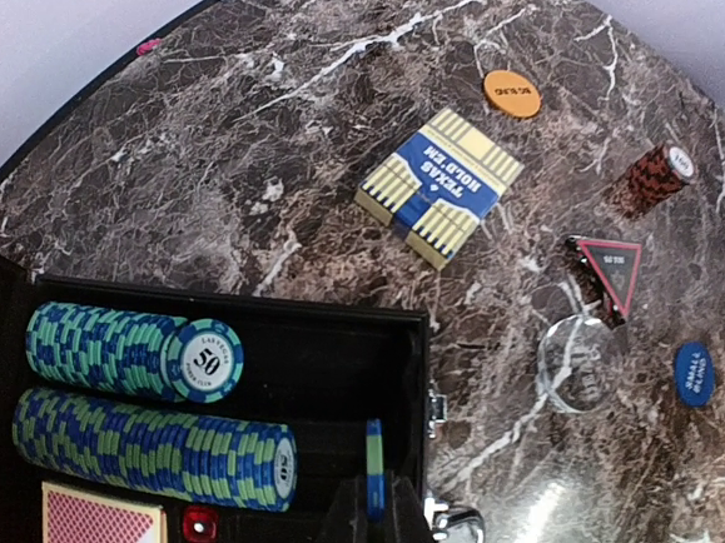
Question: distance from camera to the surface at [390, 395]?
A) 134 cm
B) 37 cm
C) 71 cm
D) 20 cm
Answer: D

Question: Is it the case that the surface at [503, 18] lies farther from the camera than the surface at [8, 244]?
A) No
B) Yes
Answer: B

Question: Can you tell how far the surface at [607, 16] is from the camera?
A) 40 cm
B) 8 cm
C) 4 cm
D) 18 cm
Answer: A

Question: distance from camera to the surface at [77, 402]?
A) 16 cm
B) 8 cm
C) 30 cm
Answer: A

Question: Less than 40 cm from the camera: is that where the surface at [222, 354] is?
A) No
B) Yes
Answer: B

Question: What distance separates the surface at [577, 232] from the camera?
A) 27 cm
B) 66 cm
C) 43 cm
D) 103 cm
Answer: A

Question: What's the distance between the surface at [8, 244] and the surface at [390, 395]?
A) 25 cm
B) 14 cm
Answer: A

